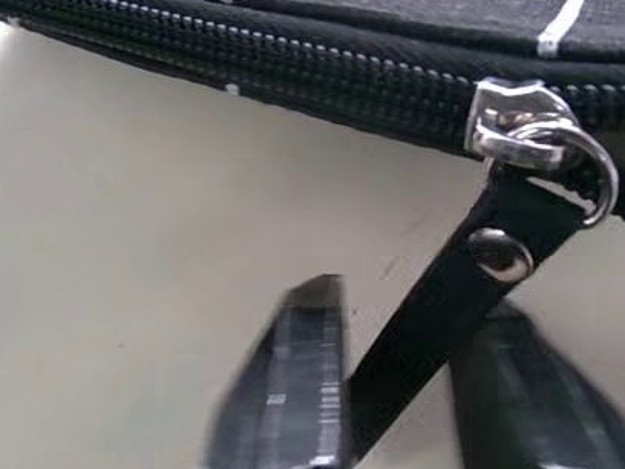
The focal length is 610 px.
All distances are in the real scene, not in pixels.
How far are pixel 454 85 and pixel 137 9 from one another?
0.05 metres

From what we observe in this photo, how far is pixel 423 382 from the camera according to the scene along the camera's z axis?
82mm

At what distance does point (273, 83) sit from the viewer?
79mm

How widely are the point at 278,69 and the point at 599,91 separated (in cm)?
3.8

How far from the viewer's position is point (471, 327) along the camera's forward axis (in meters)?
0.08

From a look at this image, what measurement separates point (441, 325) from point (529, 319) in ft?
0.04

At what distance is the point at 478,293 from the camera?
73 millimetres

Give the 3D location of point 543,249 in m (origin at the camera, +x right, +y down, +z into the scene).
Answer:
(0.026, 0.002, 0.068)

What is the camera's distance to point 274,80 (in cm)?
7.8

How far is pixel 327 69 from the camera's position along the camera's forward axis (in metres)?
0.07

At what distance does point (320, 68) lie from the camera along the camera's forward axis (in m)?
0.07

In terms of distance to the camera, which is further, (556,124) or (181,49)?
(181,49)

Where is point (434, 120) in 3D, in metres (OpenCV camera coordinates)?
(0.014, -0.013, 0.069)

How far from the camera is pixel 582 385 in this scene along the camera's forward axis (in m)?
0.07

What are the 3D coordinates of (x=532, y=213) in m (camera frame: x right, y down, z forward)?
(0.025, -0.002, 0.066)

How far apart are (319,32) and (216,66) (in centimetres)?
1.6

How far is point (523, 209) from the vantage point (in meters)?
0.07

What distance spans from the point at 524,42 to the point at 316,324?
0.04 meters
